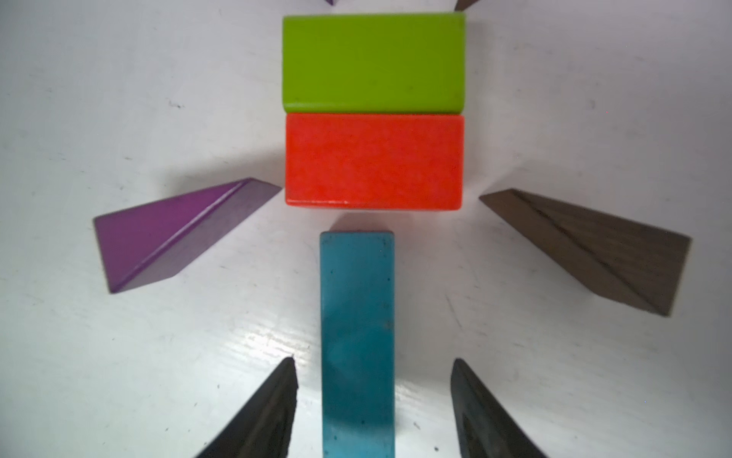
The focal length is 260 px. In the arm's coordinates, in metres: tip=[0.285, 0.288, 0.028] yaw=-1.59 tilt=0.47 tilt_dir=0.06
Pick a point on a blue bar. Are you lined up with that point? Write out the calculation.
Blue bar: at (357, 318)
Spot straight below the gripper: (369, 363)
Gap right in the image ≈ -0.004 m
Gap up in the image ≈ 0.016 m
Image right, in the arm's axes = (cos(yaw), sin(yaw)) = (cos(-1.59), sin(-1.59)) = (-0.019, -1.000)
Image up, in the arm's axes = (-sin(yaw), cos(yaw)) = (1.000, -0.019)
Move = gap right · image right + gap up · image up = -0.004 · (-0.019, -1.000) + 0.016 · (1.000, -0.019) = (0.016, 0.004) m
Target = tip + move = (0.285, 0.288) + (0.016, 0.004) = (0.301, 0.292) m
Distance to move = √(0.016² + 0.004²) = 0.016 m
Lined up (within 0.02 m)? 0.016 < 0.02, so yes
